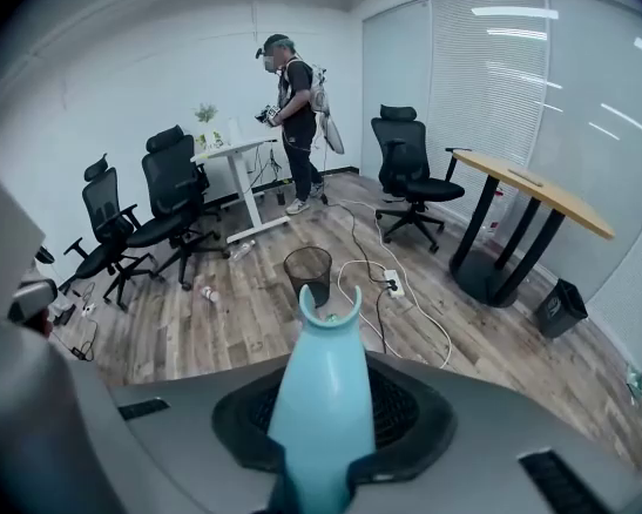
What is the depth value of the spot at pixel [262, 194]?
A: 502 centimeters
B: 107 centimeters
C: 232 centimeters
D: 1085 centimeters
C
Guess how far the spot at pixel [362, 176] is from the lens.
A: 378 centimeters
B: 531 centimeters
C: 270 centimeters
C
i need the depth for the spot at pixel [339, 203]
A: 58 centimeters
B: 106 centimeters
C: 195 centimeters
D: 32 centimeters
C
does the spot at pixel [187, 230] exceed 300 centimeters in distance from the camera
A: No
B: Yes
A
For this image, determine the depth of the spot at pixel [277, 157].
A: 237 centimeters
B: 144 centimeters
A
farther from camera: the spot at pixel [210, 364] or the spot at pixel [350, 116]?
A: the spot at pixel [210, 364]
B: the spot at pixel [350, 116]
B
